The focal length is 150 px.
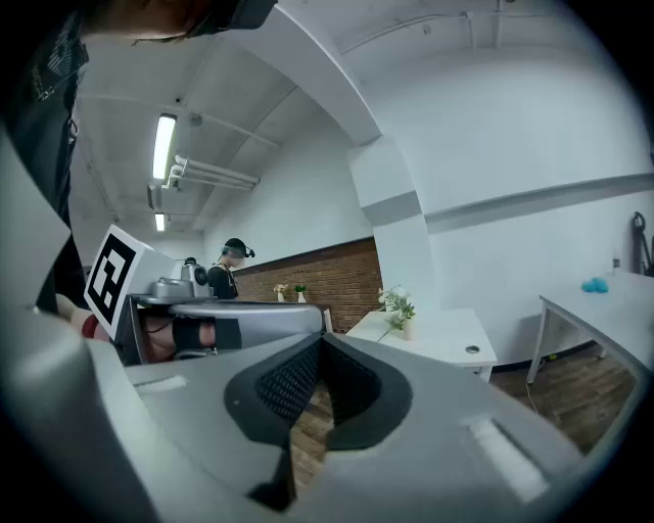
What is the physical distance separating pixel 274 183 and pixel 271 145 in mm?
608

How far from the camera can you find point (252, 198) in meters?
2.355

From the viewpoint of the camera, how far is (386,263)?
1.168m

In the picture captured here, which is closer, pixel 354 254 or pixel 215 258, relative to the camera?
pixel 354 254

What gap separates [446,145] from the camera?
817 millimetres

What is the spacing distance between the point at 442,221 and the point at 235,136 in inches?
104.83

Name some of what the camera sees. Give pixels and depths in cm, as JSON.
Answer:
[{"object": "brick wall", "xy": [328, 275], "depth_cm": 174.5}]

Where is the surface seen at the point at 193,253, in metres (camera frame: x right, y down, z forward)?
(-4.323, -0.212, 4.199)

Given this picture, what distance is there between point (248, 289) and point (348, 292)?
224.2 centimetres

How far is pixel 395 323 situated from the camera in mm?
886

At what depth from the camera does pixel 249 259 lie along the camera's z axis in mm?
2512

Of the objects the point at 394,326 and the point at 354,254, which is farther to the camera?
the point at 354,254

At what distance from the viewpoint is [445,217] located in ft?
3.348

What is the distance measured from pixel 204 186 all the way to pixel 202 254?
9.138 ft

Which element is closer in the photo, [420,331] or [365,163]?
[420,331]

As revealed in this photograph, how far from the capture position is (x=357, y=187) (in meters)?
1.101

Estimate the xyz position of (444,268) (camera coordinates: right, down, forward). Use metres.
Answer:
(0.942, 0.063, 1.053)

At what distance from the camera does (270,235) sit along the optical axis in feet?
6.914
